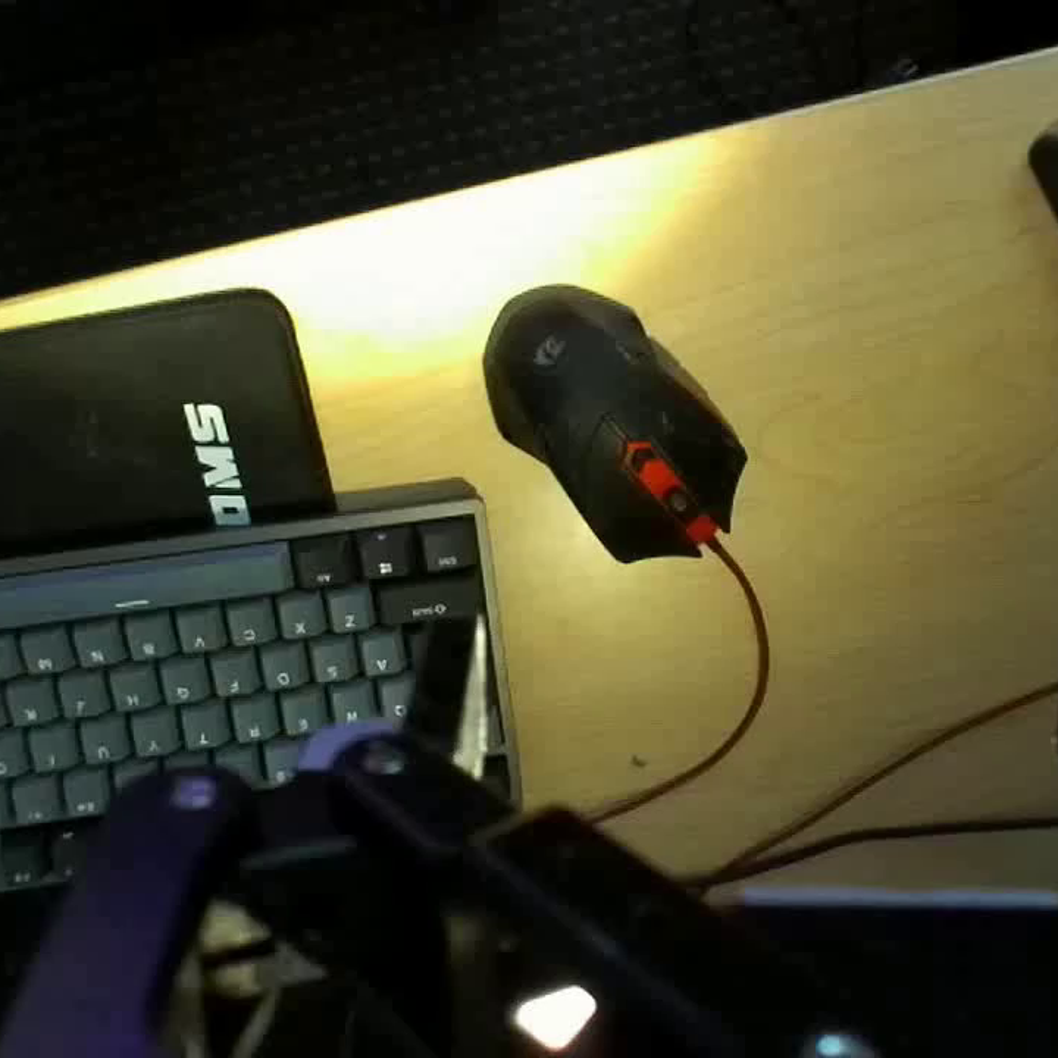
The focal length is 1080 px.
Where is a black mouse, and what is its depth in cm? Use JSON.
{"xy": [603, 409], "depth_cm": 39.5}
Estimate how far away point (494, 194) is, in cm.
41.4
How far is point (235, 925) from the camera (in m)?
0.10
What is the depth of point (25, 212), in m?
1.10
